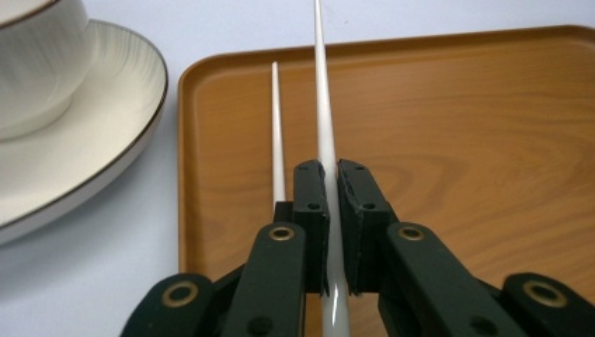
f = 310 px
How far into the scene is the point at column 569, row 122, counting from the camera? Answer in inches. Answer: 8.2 inches
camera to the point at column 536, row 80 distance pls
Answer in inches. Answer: 9.4 inches
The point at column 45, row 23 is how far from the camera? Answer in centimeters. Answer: 12.9 centimeters
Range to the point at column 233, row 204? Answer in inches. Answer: 6.0 inches
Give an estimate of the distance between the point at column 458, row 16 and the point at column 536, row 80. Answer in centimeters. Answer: 11.8 centimeters
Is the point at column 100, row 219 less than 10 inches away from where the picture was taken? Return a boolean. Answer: true
